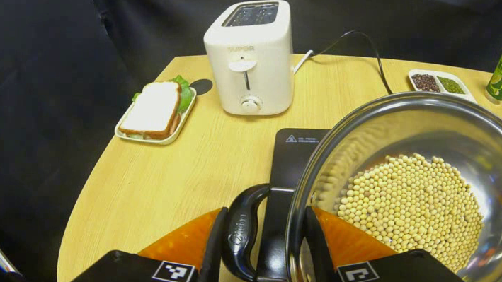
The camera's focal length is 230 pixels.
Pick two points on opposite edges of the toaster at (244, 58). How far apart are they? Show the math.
Actual span ~ 11.6 cm
Edges: (209, 61), (291, 55)
Span in the image = sqrt((291 - 209)**2 + (61 - 55)**2) = 82 px
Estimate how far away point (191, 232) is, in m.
0.103
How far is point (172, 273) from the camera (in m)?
0.059
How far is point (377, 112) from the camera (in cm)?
18.9
